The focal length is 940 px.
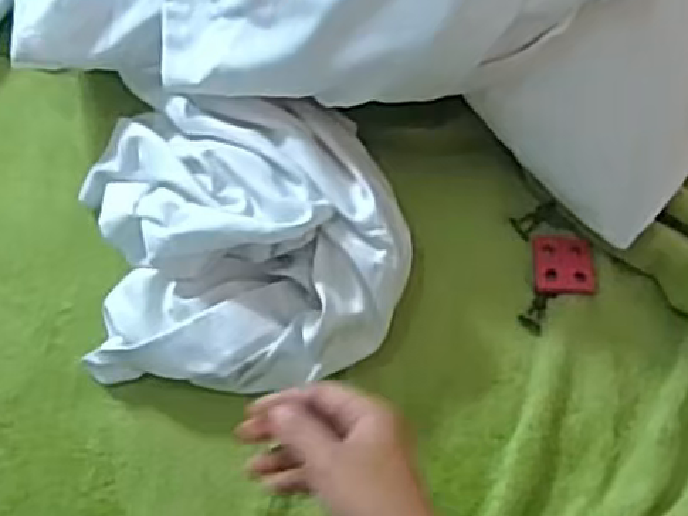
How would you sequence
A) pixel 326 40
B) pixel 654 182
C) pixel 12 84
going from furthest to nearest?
pixel 12 84, pixel 654 182, pixel 326 40

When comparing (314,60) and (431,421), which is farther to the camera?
(431,421)

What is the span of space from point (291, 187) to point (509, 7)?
218 millimetres

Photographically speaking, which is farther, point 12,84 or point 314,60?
point 12,84

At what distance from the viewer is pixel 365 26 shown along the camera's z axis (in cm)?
69.4

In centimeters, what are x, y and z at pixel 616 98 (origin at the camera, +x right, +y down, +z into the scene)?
(21.7, -12.7, 75.7)

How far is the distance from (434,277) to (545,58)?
20.7cm

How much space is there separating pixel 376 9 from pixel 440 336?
0.286 m

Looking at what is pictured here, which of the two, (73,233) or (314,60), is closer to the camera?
(314,60)

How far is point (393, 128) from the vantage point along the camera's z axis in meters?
0.848

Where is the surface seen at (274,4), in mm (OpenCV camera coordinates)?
(-54, -196, 728)

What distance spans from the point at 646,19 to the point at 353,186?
0.852 feet

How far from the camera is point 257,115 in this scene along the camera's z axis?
79.2 centimetres

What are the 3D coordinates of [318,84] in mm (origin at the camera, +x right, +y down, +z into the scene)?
(-20, -135, 731)

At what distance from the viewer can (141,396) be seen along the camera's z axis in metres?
0.784

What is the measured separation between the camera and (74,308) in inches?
31.80

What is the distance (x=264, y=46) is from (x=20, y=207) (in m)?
0.275

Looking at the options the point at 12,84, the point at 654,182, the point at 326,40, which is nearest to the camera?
the point at 326,40

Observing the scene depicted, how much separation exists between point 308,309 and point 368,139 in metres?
0.170

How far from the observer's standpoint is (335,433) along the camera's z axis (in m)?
0.530

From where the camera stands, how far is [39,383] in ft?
2.585

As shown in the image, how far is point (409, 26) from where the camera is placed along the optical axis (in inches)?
27.01

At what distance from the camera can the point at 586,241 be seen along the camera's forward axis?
2.757ft
